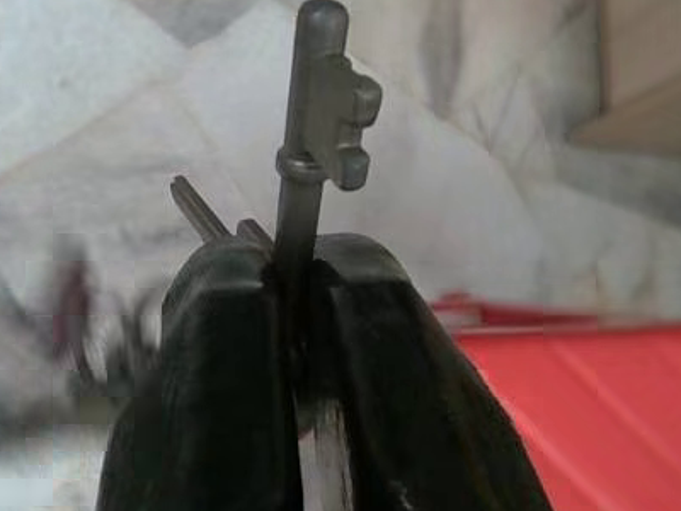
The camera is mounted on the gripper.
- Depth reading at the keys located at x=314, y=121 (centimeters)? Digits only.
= 8.1
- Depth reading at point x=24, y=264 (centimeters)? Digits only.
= 70.9
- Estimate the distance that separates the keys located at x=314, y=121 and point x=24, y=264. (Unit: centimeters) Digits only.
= 71.3
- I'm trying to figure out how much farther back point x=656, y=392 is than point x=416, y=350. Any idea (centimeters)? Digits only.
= 35.3
